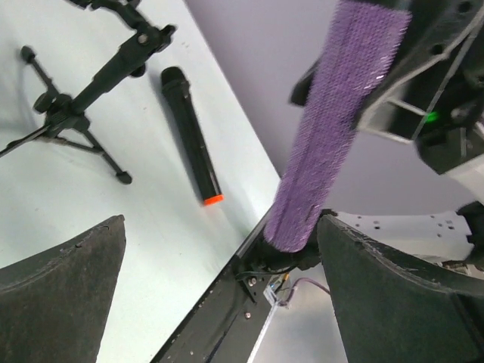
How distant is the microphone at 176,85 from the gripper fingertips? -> 43.6 centimeters away.
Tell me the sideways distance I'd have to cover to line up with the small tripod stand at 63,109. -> Close to 15.6 centimeters left.
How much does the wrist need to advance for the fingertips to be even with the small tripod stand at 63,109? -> 17.7 centimeters along the approach axis.
